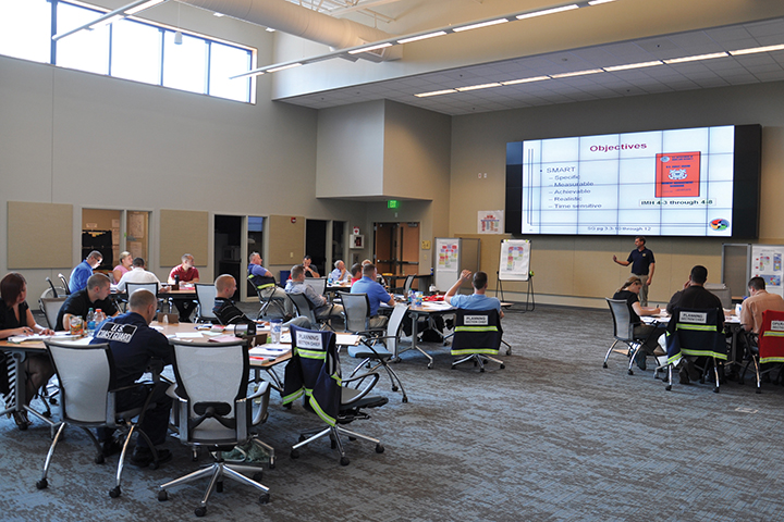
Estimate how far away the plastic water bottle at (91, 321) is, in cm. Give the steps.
Edge pixels: (90, 307), (91, 335)
True span ≈ 23.3 cm
Span in the image = sqrt((91 - 90)^2 + (335 - 307)^2) = 28 px
Focal length ≈ 640 px
Depth = focal length * true span / span in the image = 640 * 23.3 / 28 = 532.6 cm
